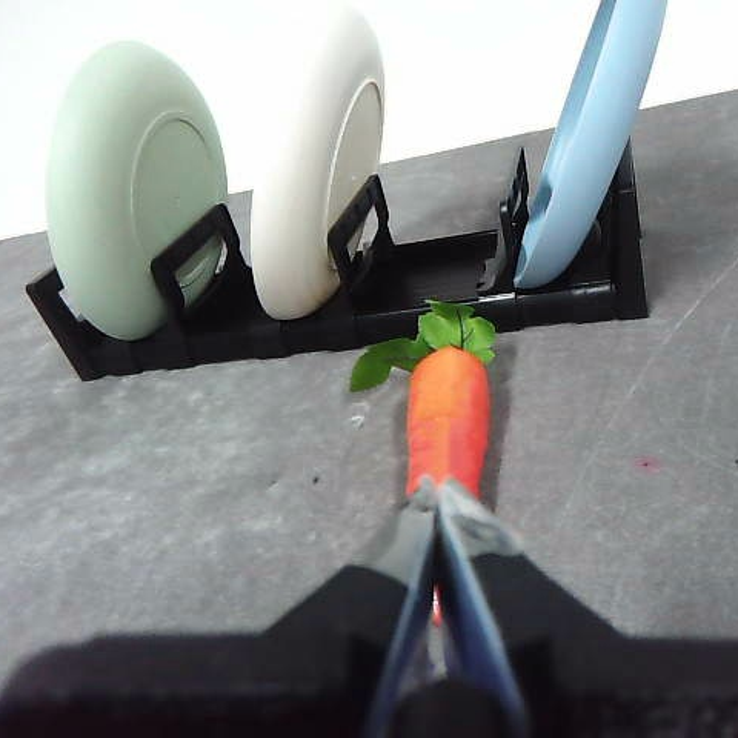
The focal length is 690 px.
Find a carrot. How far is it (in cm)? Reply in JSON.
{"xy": [448, 415], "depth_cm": 31.2}
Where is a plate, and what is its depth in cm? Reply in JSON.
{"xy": [137, 172], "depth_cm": 42.0}
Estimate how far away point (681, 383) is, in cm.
33.6
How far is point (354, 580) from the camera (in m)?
0.092
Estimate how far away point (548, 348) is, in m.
0.393
